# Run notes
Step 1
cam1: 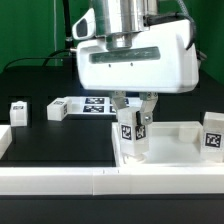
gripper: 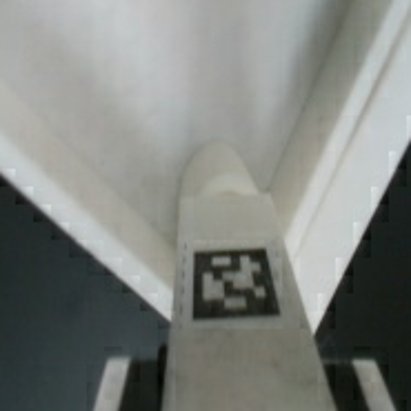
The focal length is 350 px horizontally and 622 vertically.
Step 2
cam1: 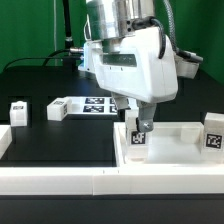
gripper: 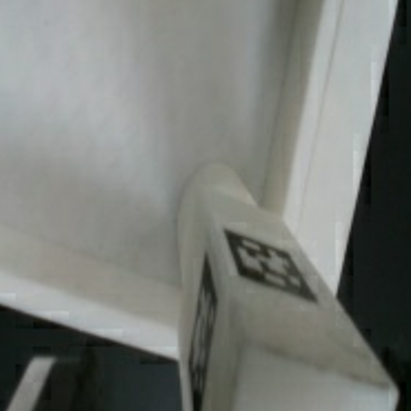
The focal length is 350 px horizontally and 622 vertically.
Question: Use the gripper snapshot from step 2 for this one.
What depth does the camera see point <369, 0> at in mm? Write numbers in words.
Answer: One hundred twenty-five millimetres.

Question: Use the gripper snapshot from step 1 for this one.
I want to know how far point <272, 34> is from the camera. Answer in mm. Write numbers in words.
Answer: One hundred forty-six millimetres.

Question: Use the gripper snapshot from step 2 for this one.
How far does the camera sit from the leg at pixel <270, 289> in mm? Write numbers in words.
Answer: Seventy-eight millimetres.

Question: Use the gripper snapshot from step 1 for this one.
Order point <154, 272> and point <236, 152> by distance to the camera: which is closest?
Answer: Point <154, 272>.

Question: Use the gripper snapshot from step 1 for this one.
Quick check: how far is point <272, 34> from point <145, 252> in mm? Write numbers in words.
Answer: Seventy-three millimetres.

